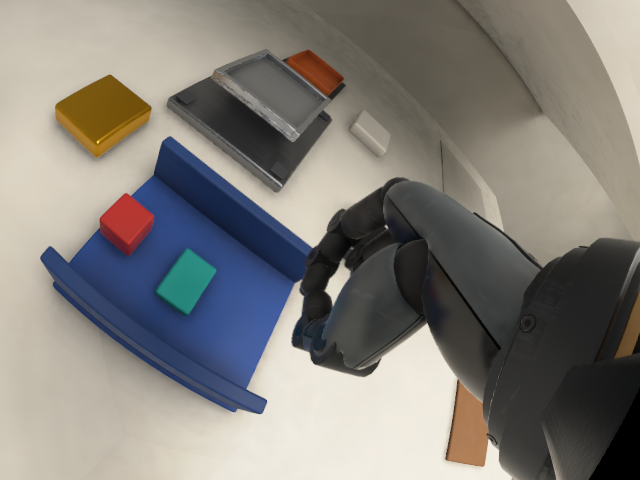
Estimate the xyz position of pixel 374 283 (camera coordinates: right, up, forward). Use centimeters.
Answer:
(1.7, -1.4, 8.8)

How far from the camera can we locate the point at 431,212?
91 mm

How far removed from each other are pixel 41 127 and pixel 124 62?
7.39 inches

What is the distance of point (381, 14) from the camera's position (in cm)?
102.7

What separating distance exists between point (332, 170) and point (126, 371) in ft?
1.467

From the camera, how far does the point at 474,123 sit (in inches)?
49.27

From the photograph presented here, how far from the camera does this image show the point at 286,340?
32.5 cm

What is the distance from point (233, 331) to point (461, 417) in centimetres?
46.8

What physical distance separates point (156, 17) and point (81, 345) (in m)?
0.626

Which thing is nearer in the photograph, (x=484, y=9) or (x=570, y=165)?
(x=484, y=9)

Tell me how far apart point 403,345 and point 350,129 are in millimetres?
461

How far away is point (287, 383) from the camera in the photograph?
30.0cm

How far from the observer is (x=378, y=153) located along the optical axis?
0.635 meters

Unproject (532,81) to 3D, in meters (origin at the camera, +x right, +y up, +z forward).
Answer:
(0.829, 0.618, 0.793)

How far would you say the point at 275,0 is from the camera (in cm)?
80.8

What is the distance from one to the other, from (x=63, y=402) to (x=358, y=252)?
0.286m

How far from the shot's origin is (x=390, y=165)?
671mm

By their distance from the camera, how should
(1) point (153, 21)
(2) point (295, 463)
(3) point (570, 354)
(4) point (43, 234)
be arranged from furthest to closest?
(1) point (153, 21)
(2) point (295, 463)
(4) point (43, 234)
(3) point (570, 354)

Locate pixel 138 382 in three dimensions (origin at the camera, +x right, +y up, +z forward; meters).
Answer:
(-0.169, -0.133, 0.210)

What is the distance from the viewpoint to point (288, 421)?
0.279 metres

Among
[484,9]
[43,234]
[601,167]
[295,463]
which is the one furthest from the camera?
[484,9]

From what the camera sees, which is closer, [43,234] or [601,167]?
[43,234]

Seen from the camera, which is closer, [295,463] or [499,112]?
[295,463]
